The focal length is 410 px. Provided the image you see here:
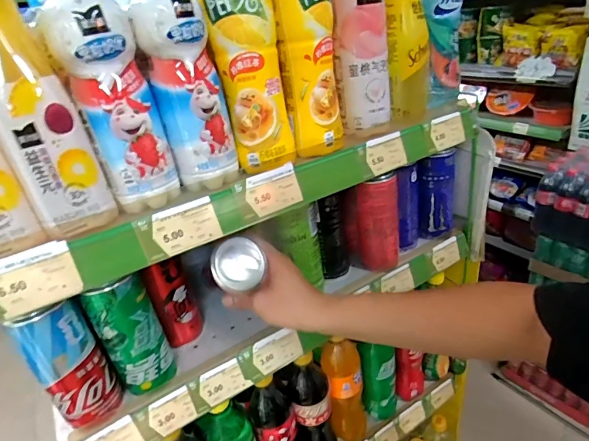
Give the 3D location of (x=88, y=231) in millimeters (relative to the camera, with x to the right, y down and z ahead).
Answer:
(-172, 10, 355)

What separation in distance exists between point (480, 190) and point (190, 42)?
472 millimetres

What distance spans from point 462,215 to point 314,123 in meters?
0.35

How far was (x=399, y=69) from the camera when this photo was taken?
0.48 metres

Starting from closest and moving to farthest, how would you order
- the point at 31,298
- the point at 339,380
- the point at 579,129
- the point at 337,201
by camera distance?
the point at 31,298 < the point at 337,201 < the point at 339,380 < the point at 579,129

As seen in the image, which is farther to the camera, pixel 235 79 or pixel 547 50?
pixel 547 50

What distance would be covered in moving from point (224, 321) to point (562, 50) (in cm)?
155.8

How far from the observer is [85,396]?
41.2 centimetres

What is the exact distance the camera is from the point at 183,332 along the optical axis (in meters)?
0.52

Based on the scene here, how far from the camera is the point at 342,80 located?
1.542ft

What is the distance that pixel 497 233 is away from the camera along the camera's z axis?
1.95m

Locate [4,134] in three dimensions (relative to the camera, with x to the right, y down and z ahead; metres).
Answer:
(-0.207, -0.061, 0.310)

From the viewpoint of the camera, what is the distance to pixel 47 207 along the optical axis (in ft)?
1.10

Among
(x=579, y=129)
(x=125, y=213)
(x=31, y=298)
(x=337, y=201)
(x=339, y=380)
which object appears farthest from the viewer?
(x=579, y=129)

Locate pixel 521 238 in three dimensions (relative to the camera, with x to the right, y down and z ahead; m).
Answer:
(1.083, 0.085, 1.874)

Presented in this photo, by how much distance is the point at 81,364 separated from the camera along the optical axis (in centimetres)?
40.3

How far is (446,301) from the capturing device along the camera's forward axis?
414 millimetres

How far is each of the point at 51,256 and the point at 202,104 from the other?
17.7 centimetres

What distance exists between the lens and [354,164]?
46.6cm

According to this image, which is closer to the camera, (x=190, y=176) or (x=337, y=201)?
(x=190, y=176)

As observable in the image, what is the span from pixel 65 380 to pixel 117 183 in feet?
0.65

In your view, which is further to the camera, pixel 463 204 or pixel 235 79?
pixel 463 204

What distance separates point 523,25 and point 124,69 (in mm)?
1841
